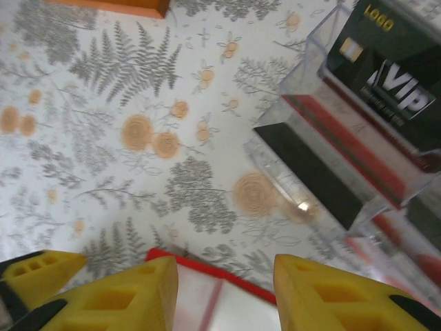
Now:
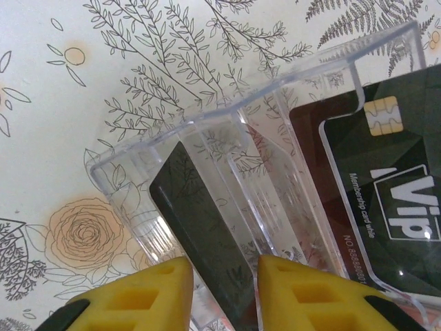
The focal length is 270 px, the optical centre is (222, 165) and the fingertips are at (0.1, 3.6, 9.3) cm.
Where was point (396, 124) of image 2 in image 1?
[357, 50]
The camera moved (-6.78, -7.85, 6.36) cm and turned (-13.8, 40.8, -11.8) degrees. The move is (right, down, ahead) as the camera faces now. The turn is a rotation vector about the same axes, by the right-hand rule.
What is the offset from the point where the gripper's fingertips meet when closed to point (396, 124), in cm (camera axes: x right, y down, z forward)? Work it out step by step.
Same point in image 1: (357, 50)
Lens distortion: small
Corrected for the turn = (357, 50) rotated by (13.8, -40.8, 11.8) degrees = (186, -8)
Shift in x = 186 − 396 = -210 px
Pixels from centre = 186 − 222 = -36 px
Depth = (focal length × move right − pixels from centre × move ahead) / shift = (270 × (-6.78) − (-36) × 6.36) / (-210) = (-1830.6 − (-228.96)) / (-210) = -1601.64 / (-210) = 7.6 cm
Right of the camera = (x − centre x) × depth / focal length = (396 − 222) × 7.6 / 270 = 4.9 cm
Down from the camera = (y − centre y) × depth / focal length = (124 − 165) × 7.6 / 270 = -1.2 cm
Offset = (right, down, depth) − fingertips = (4.9, -1.2, 7.6) − (0.1, 3.6, 9.3) = (4.8, -4.8, -1.7) cm
Would the fingertips close on that exact spot? no
